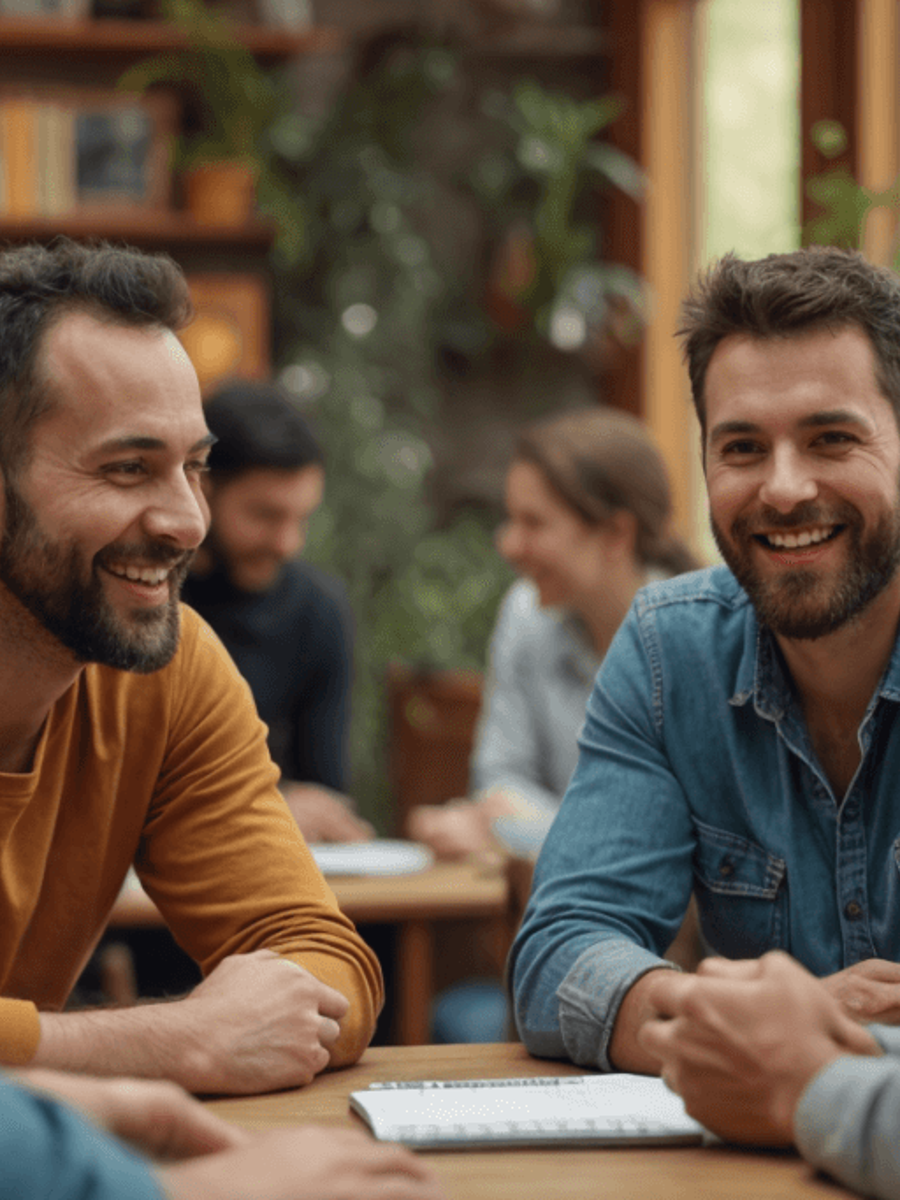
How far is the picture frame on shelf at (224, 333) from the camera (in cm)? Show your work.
Edge pixels: (209, 272), (209, 393)
Actual size ≈ 37.8 cm
Size in pixels = 393 - 272 = 121 px
Focal length ≈ 1730 px
Depth = focal length * actual size / size in pixels = 1730 * 37.8 / 121 = 540.4 cm
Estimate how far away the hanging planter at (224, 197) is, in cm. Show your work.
Edge pixels: (184, 193), (254, 193)
Actual size ≈ 21.6 cm
Size in pixels = 254 - 184 = 70 px
Depth = focal length * actual size / size in pixels = 1730 * 21.6 / 70 = 533.8 cm
